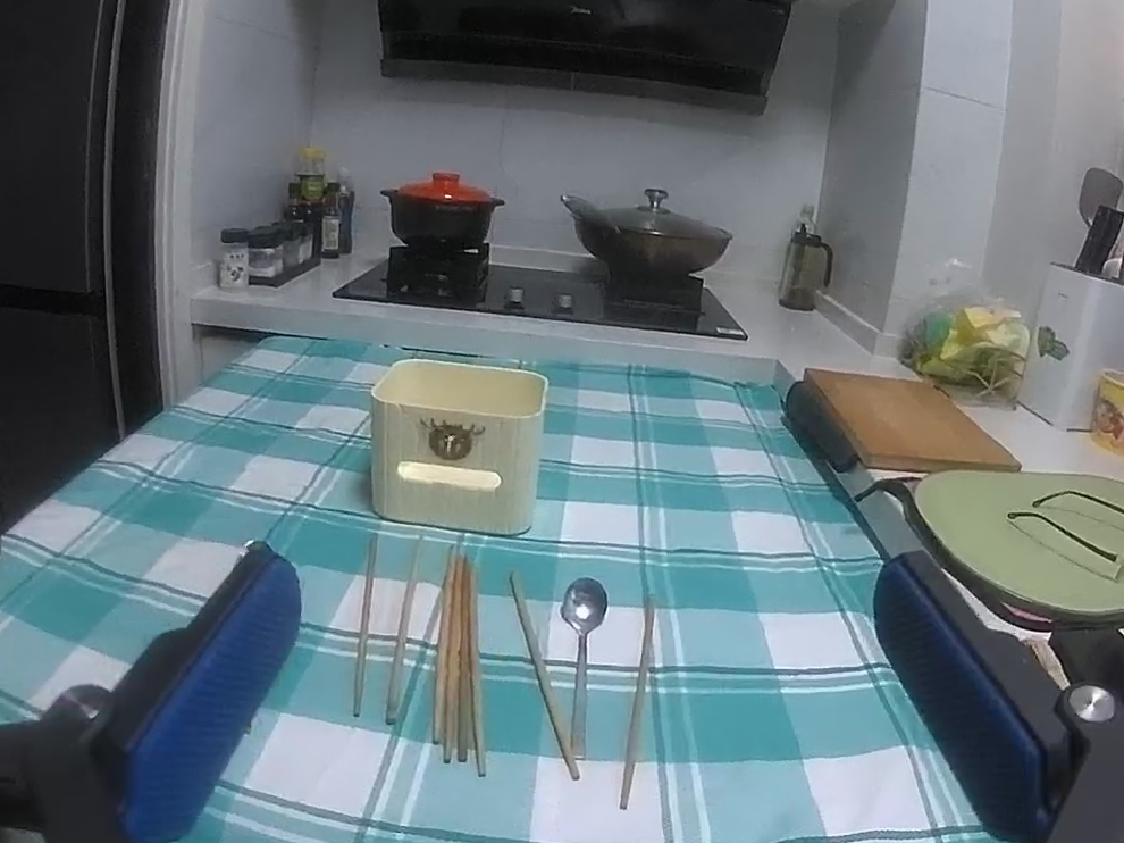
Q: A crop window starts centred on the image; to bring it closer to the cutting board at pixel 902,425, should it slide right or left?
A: right
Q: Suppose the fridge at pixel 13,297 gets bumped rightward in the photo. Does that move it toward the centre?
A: yes
